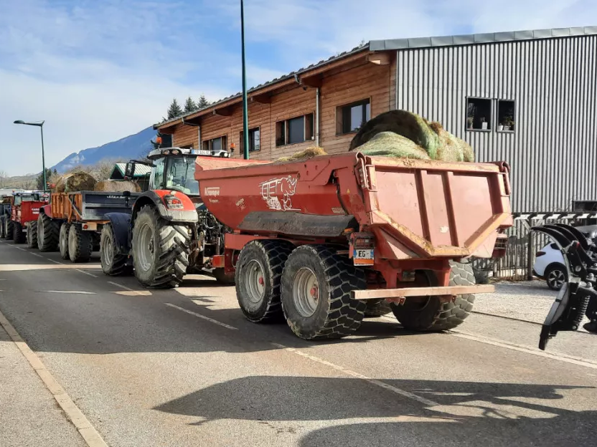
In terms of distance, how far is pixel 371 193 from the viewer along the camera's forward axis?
5.98m

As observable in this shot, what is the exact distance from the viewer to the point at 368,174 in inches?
236

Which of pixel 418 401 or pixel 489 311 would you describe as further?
pixel 489 311

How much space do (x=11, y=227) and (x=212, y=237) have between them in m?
19.9

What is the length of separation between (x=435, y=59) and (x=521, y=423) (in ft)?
41.3

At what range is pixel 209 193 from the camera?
935 centimetres

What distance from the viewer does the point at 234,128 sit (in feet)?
75.9

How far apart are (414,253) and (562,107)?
43.6ft

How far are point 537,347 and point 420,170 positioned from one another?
8.01 ft

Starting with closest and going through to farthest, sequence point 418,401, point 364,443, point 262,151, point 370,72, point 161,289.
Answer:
1. point 364,443
2. point 418,401
3. point 161,289
4. point 370,72
5. point 262,151

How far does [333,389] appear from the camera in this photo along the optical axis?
16.3 feet

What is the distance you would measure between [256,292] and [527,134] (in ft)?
38.9

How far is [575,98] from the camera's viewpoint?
684 inches

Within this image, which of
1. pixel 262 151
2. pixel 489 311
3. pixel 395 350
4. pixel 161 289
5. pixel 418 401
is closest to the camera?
pixel 418 401

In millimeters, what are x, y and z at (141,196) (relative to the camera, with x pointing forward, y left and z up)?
(11368, 3027, 520)

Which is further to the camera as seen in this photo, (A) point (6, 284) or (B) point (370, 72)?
(B) point (370, 72)

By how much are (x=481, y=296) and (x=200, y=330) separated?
5732mm

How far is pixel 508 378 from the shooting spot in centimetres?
534

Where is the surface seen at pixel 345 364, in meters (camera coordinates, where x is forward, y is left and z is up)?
(5.80, -0.46, -1.39)

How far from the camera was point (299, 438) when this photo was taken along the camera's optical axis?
3938 mm

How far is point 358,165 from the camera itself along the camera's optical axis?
6.00 metres

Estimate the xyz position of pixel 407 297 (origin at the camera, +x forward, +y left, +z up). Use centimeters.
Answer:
(724, -133, -91)
